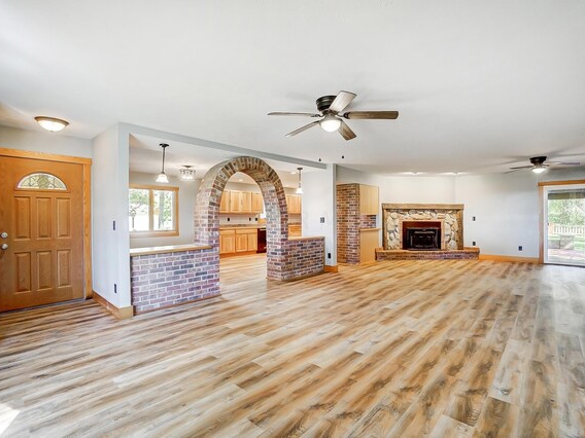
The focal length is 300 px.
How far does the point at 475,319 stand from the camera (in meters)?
3.57

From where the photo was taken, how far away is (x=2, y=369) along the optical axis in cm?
257

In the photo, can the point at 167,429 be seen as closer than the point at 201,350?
Yes

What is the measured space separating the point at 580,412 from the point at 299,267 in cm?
455

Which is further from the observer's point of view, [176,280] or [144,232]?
[144,232]

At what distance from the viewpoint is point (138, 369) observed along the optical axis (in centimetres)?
253

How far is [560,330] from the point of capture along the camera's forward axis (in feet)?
10.4

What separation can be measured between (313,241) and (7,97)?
4944 millimetres

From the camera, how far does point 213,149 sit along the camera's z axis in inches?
189

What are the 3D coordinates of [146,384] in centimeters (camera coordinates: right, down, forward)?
(-109, 124, 230)

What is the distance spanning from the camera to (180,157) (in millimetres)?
5597

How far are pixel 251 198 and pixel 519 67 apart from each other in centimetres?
837

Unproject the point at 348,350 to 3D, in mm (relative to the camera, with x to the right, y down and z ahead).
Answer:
(530, 1227, 2801)

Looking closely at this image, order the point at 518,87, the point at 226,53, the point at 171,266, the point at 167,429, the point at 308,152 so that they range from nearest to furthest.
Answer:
1. the point at 167,429
2. the point at 226,53
3. the point at 518,87
4. the point at 171,266
5. the point at 308,152

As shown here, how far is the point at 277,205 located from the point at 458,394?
437 cm

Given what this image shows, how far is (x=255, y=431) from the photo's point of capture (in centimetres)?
177

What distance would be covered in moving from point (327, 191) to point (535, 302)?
410 cm

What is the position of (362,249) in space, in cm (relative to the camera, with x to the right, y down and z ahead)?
(182, 79, 777)

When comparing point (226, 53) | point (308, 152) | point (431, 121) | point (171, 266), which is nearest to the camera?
point (226, 53)

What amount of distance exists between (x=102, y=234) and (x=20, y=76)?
7.30 feet

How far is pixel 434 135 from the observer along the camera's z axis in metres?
4.24

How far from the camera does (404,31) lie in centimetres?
185

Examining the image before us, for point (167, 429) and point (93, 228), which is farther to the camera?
point (93, 228)
